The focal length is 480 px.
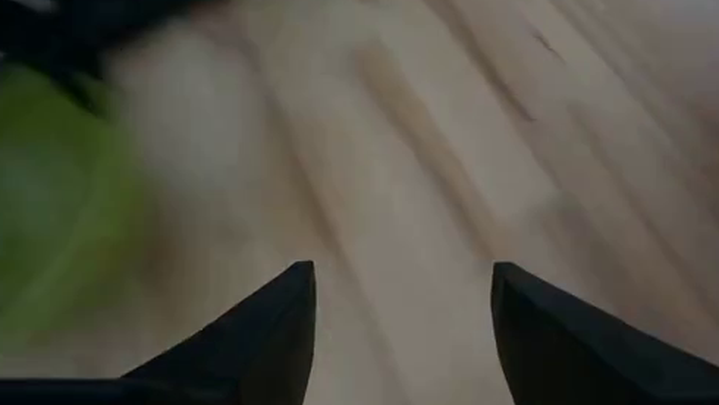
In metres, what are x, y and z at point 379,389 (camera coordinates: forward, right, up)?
(0.262, 0.011, -0.102)

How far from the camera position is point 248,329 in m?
0.071

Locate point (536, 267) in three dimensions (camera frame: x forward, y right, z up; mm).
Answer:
(263, 97, -36)

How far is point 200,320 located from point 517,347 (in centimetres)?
26.3

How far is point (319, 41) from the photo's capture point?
370mm

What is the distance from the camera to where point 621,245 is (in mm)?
254

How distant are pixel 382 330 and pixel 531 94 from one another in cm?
17.4

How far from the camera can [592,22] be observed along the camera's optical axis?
310mm

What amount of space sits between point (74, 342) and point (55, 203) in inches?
4.03

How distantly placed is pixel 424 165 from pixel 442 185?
0.062 feet

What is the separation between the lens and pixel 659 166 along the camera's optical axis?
26.4 cm

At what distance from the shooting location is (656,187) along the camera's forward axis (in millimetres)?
260

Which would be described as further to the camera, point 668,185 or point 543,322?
point 668,185

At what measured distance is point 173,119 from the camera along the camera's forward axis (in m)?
0.384

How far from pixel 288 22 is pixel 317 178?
0.148m

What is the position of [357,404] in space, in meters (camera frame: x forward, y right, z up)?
(0.262, -0.001, -0.111)

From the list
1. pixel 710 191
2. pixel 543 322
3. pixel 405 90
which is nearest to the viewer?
pixel 543 322

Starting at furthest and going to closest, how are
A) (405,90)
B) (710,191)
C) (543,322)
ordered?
1. (405,90)
2. (710,191)
3. (543,322)

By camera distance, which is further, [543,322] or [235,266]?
[235,266]

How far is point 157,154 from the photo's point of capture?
1.231 ft

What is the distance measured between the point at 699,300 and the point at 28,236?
1.390 ft

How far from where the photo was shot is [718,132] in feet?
0.859
